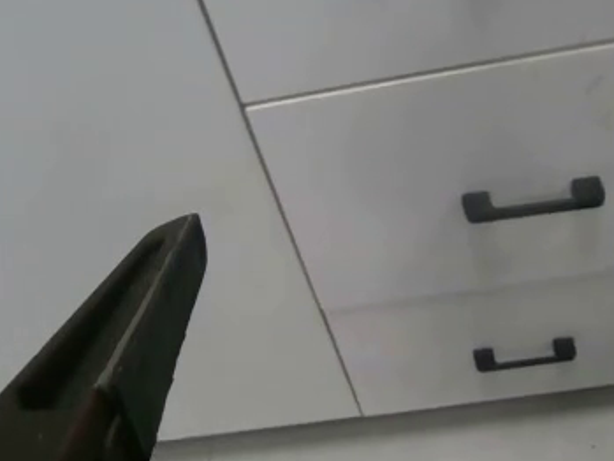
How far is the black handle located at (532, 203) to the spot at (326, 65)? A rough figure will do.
17 centimeters
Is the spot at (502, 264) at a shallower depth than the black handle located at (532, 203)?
Nope
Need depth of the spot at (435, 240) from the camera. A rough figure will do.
44 centimeters
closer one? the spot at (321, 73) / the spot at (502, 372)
The spot at (321, 73)
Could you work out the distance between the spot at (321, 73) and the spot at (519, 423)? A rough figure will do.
53 centimeters
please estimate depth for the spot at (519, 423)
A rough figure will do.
67 centimeters
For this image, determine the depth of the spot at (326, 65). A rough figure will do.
34 centimeters
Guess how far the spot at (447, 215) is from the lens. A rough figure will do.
42 centimeters
